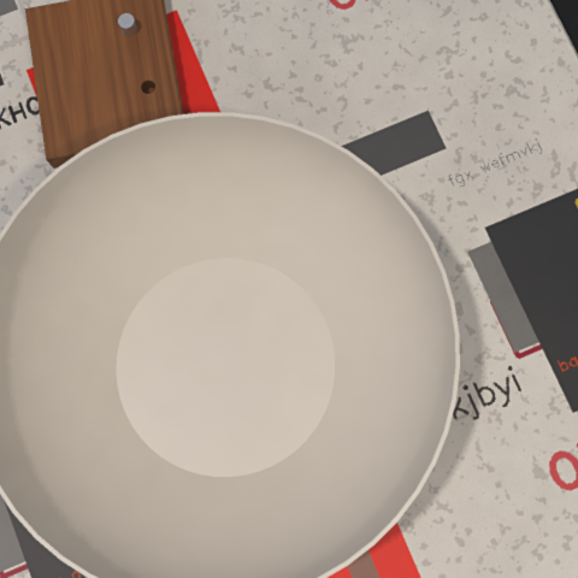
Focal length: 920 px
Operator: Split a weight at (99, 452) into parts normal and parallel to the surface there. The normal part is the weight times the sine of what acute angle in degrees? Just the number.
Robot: 50
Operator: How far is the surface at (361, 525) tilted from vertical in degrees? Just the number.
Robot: 22
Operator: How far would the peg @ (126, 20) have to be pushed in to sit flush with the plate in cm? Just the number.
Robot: 0.9
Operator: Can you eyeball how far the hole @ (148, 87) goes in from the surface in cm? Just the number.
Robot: 0.9
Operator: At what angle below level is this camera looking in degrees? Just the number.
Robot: 79
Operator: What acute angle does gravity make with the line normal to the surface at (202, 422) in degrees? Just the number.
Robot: 0
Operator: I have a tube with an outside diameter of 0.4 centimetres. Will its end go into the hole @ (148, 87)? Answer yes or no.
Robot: Yes
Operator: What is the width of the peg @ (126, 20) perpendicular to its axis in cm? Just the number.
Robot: 0.8
